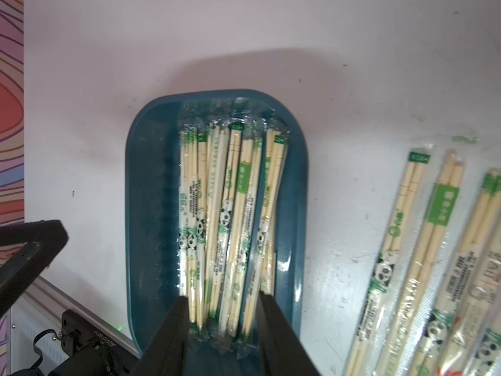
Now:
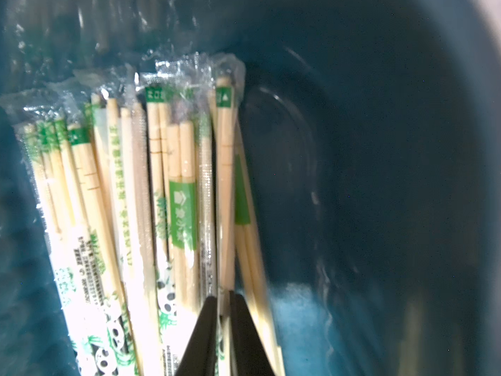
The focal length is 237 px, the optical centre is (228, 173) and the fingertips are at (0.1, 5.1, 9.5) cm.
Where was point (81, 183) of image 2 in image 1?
[199, 158]
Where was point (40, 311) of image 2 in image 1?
[168, 213]
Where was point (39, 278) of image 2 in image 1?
[171, 197]
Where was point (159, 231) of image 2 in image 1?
[226, 184]
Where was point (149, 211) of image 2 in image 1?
[223, 175]
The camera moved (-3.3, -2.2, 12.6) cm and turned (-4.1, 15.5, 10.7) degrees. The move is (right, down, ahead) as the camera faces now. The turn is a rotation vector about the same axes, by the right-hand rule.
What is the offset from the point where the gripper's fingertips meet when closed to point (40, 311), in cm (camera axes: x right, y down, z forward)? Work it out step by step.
Same point in image 1: (168, 213)
Lens distortion: small
With the camera's turn undone = (168, 213) rotated by (4.1, -15.5, -10.7) degrees = (103, 217)
Shift in y = 217 − 311 = -94 px
Pixels from centre = 217 − 173 = 44 px
Depth = (focal length × move down − pixels from centre × move ahead) ÷ shift = (237 × (-2.2) − 44 × 12.6) ÷ (-94) = (-521.4 − 554.4) ÷ (-94) = -1075.8 ÷ (-94) = 11.4 cm
Right of the camera ≈ -9.0 cm
Down from the camera ≈ 6.2 cm
From the fingertips = (right, down, depth) − fingertips = (-9.0, 6.2, 11.4) − (0.1, 5.1, 9.5) = (-9.1, 1.1, 1.9) cm
Is that point where the fingertips would close? no
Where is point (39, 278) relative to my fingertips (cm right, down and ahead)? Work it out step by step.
Same point in image 1: (171, 197)
Lens distortion: small
With the camera's turn undone = (171, 197) rotated by (4.1, -15.5, -10.7) degrees = (102, 199)
Shift in y = 199 − 278 = -79 px
Pixels from centre = 199 − 173 = 26 px
Depth = (focal length × move down − pixels from centre × move ahead) ÷ shift = (237 × (-2.2) − 26 × 12.6) ÷ (-79) = (-521.4 − 327.6) ÷ (-79) = -849 ÷ (-79) = 10.7 cm
Right of the camera ≈ -8.5 cm
Down from the camera ≈ 4.5 cm
From the fingertips = (right, down, depth) − fingertips = (-8.5, 4.5, 10.7) − (0.1, 5.1, 9.5) = (-8.6, -0.6, 1.2) cm
Is that point where the fingertips would close? no
